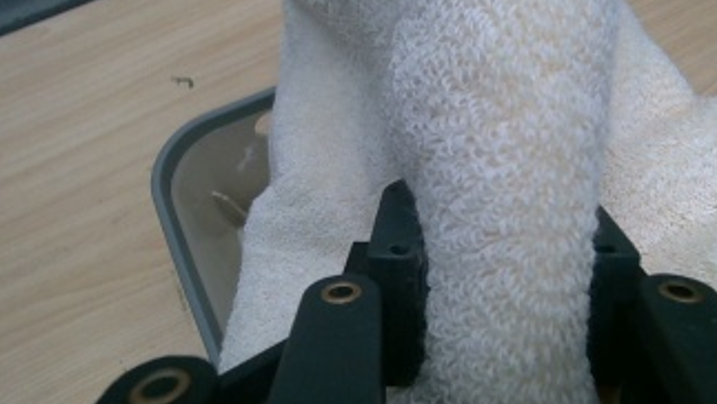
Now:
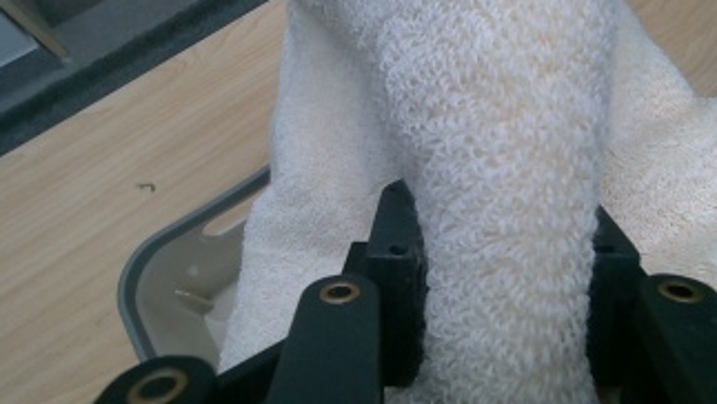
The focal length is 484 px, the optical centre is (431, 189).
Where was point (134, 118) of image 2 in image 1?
[177, 7]
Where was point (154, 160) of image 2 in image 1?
[195, 54]
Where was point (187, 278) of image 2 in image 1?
[229, 178]
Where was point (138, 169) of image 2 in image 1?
[176, 62]
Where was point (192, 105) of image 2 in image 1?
[243, 1]
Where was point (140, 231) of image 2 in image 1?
[173, 129]
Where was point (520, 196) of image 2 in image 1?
moved
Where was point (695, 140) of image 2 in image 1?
moved
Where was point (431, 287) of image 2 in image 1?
moved
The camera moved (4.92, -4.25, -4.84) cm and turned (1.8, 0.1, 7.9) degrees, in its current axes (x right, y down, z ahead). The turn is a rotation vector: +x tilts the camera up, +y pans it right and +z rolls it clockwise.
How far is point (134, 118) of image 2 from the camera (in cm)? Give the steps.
Same point in image 1: (177, 7)
Lens distortion: small
With the camera's turn undone = (177, 7) rotated by (-1.8, -0.1, -7.9) degrees = (157, 60)
Disparity in y = 60 − 118 = -58 px
Pixels from centre = 60 − 189 = -129 px
Depth = (focal length × move down − pixels from centre × move ahead) ÷ disparity = (484 × (-4.25) − (-129) × (-4.84)) ÷ (-58) = (-2057 − 624.36) ÷ (-58) = -2681.36 ÷ (-58) = 46.2 cm
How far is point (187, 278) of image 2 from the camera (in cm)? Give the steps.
Same point in image 1: (229, 178)
Lens distortion: small
With the camera's turn undone = (229, 178) rotated by (-1.8, -0.1, -7.9) degrees = (229, 221)
Disparity in y = 221 − 278 = -57 px
Pixels from centre = 221 − 189 = 32 px
Depth = (focal length × move down − pixels from centre × move ahead) ÷ disparity = (484 × (-4.25) − 32 × (-4.84)) ÷ (-57) = (-2057 − (-154.88)) ÷ (-57) = -1902.12 ÷ (-57) = 33.4 cm
